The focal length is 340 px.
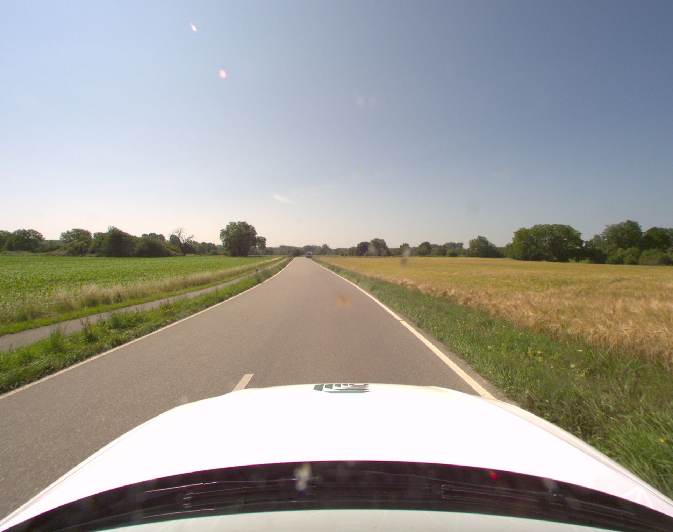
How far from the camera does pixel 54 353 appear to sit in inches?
230

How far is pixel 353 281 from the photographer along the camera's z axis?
21831 mm

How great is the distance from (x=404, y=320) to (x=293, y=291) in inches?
337

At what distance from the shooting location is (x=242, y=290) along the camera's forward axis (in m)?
16.6

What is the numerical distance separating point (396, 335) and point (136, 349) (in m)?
4.96

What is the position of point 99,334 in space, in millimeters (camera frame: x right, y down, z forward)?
(-4808, 1367, 6908)

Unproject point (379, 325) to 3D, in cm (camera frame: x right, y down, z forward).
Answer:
(95, 132, 767)

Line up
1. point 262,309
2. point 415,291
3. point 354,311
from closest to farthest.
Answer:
point 354,311
point 262,309
point 415,291

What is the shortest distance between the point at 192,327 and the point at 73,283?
2670 cm

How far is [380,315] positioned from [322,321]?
169 centimetres

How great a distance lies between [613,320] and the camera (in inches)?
214

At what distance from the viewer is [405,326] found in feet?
24.5

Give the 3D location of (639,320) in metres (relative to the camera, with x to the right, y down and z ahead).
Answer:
(4.55, 0.80, 5.12)

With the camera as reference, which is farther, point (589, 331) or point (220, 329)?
point (220, 329)

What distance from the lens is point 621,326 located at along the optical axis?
5.14 metres

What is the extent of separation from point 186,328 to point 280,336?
2767mm

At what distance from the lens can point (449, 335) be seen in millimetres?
6060

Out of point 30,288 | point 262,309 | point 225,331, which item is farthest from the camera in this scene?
point 30,288

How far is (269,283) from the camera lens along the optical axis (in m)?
21.4

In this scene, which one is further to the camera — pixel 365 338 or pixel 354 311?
pixel 354 311

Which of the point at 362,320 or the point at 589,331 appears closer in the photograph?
the point at 589,331

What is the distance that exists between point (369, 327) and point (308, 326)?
54.4 inches

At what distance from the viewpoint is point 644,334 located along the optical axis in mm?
4710
